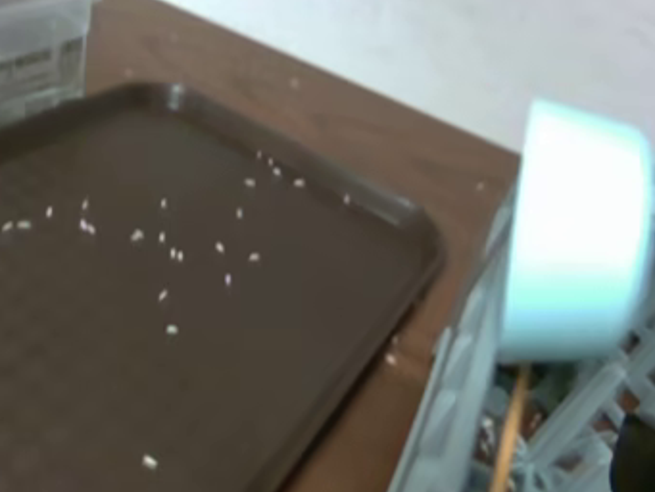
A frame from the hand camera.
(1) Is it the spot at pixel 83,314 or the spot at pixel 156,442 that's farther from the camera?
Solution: the spot at pixel 83,314
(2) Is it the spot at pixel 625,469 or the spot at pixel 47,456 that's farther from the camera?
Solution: the spot at pixel 47,456
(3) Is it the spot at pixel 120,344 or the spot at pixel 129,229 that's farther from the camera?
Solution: the spot at pixel 129,229
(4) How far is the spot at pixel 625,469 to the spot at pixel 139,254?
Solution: around 32.9 cm
